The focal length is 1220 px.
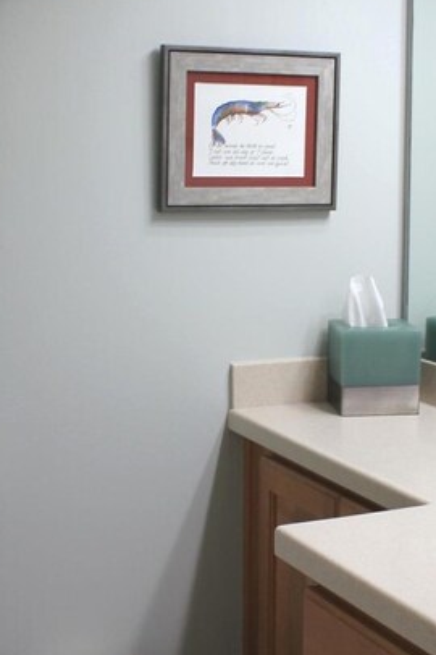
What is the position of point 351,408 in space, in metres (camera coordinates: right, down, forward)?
(0.25, 0.15, 2.29)

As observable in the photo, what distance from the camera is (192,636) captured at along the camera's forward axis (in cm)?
242

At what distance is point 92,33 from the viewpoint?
2.18 metres

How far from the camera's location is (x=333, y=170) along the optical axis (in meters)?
2.38

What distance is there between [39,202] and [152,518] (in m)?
0.64

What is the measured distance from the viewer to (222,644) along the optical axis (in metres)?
2.44

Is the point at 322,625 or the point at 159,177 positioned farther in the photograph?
the point at 159,177

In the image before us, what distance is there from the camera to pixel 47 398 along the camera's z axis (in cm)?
225

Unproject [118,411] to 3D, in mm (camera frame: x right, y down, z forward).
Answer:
(-185, 157, 2308)

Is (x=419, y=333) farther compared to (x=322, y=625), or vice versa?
(x=419, y=333)

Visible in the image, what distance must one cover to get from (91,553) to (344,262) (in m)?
0.75

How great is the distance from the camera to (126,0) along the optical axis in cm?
220

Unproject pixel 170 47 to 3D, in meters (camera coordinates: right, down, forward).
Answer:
(-0.09, -0.51, 2.22)

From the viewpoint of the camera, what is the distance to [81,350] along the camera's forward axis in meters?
2.26

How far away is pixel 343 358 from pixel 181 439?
350 millimetres

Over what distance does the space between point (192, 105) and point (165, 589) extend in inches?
36.4

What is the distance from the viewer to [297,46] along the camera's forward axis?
2338 mm

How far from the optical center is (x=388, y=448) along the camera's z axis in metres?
2.05

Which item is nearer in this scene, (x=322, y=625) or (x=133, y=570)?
(x=322, y=625)

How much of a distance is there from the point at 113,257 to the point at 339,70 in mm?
580

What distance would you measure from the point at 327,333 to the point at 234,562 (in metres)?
0.49
